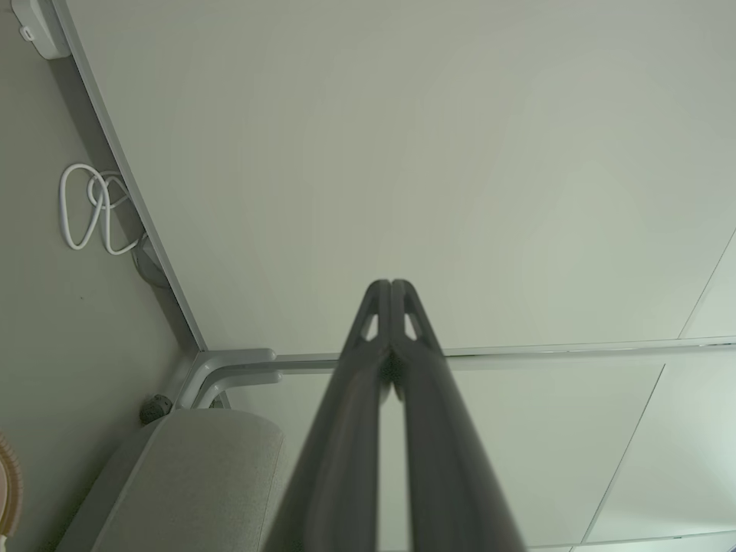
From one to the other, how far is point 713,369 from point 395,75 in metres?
1.048

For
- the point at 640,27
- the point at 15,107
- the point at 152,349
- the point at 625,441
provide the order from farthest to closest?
the point at 625,441 > the point at 152,349 > the point at 15,107 > the point at 640,27

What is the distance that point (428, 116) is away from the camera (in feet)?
2.015

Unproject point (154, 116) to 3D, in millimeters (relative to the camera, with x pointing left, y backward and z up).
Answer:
(356, -639, 268)

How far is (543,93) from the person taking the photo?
0.580 m

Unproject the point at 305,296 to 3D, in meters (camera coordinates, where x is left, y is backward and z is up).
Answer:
(0.137, -0.846, -0.044)

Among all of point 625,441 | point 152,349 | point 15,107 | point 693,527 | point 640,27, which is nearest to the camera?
point 640,27

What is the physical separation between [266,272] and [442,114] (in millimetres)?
474

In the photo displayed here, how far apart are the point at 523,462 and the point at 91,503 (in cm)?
108.6

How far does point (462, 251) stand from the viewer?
0.761m

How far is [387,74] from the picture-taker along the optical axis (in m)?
0.582

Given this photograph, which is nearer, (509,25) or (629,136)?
(509,25)

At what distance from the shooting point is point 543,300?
2.687 ft

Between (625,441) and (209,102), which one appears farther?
(625,441)

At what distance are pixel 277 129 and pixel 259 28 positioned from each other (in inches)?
5.83

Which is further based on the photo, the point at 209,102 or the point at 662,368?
the point at 662,368

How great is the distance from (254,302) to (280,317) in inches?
2.72

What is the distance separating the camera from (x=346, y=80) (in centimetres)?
59.1

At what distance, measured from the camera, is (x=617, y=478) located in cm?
116.9

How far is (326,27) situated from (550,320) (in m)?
0.748

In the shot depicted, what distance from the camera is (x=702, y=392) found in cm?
91.8

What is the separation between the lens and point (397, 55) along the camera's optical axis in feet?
1.855

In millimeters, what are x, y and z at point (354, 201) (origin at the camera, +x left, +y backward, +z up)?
(25, -709, 142)
